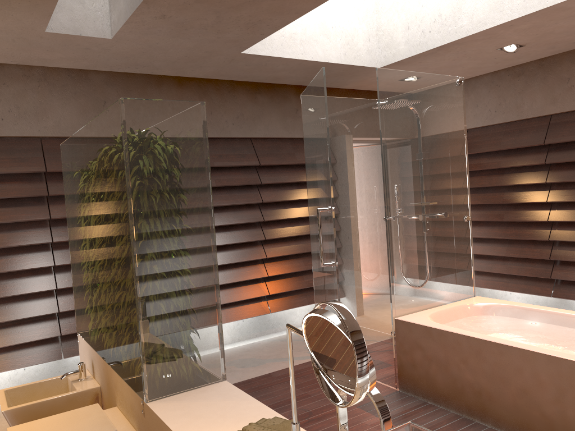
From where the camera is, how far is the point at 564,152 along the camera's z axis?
188 inches

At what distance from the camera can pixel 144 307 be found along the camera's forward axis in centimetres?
196

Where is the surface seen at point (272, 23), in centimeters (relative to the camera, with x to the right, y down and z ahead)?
(-10, -124, 322)

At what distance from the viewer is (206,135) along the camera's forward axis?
2108 mm

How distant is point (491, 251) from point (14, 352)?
15.4 feet

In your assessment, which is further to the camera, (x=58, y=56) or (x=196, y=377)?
(x=58, y=56)

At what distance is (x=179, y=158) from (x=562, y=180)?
13.5 ft

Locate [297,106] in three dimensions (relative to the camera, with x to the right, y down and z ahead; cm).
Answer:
(11, -118, 537)

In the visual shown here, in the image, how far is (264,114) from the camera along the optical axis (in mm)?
5144

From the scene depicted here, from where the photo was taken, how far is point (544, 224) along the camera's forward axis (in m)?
5.02

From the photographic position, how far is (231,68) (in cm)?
425

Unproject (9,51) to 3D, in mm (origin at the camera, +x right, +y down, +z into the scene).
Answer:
(-1894, -1120, 3396)

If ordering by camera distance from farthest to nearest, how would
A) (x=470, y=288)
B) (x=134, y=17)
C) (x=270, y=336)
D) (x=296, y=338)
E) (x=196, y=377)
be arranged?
(x=270, y=336)
(x=296, y=338)
(x=470, y=288)
(x=134, y=17)
(x=196, y=377)

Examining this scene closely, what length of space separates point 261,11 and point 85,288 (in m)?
1.92

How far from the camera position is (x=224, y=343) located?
16.4 ft

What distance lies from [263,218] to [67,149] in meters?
2.42

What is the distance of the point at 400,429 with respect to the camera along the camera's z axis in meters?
1.21

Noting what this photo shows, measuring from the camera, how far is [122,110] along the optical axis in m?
1.92

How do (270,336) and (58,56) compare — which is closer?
(58,56)

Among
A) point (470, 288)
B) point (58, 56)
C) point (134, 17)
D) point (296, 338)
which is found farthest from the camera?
point (296, 338)

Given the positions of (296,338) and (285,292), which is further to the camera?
(285,292)

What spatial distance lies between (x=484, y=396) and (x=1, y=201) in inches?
145

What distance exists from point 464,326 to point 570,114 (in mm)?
2687
